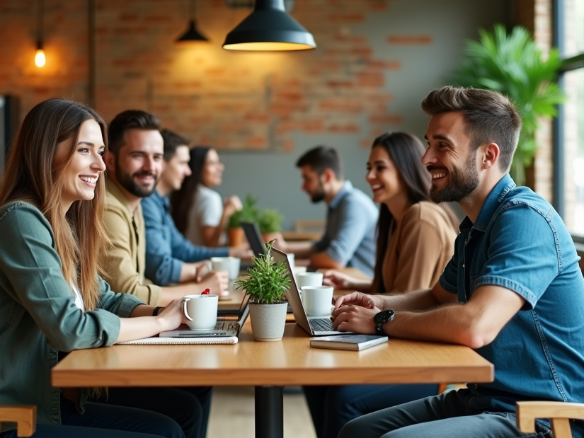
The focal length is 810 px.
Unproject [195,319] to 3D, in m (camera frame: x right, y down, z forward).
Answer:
(-0.24, 0.26, 2.04)

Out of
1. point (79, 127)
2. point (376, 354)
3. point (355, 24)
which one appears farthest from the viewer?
point (355, 24)

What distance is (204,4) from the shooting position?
840cm

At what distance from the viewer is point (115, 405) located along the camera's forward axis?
8.22ft

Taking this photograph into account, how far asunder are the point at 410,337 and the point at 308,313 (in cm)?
46

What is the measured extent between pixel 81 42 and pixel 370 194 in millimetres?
3445

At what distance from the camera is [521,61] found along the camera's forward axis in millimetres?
6928

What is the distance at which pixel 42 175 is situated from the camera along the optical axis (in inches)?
80.0

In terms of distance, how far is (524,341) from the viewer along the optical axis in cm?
194

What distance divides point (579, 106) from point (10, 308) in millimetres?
6144

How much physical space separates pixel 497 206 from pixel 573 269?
0.25 m

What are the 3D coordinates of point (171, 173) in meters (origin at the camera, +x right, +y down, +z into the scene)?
(-0.66, -0.25, 4.40)

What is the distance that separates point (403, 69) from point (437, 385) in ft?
19.2

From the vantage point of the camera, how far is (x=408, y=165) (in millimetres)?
3224

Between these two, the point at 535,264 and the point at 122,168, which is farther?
the point at 122,168

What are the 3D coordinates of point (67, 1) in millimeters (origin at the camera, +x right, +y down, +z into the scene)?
(-2361, -2294, 8447)

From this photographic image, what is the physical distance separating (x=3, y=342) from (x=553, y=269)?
1.31 metres

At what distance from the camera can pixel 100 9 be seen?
8.46 meters

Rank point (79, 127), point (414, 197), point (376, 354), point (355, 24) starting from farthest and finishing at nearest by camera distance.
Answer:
point (355, 24) → point (414, 197) → point (79, 127) → point (376, 354)

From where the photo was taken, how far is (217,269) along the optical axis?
327 cm

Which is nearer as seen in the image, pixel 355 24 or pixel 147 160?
pixel 147 160

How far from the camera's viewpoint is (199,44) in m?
8.38
